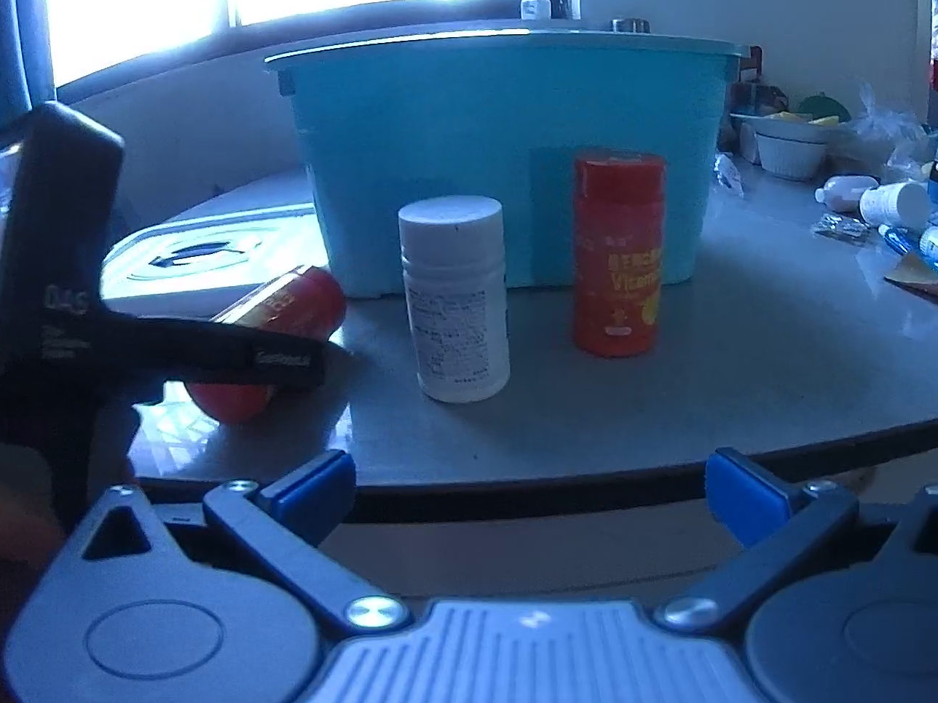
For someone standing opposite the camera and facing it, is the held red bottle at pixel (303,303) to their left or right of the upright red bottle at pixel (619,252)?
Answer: right
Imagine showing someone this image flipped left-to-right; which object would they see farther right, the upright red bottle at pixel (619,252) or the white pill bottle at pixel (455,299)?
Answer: the white pill bottle
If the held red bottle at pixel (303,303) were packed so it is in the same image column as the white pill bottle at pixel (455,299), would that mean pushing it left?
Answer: no
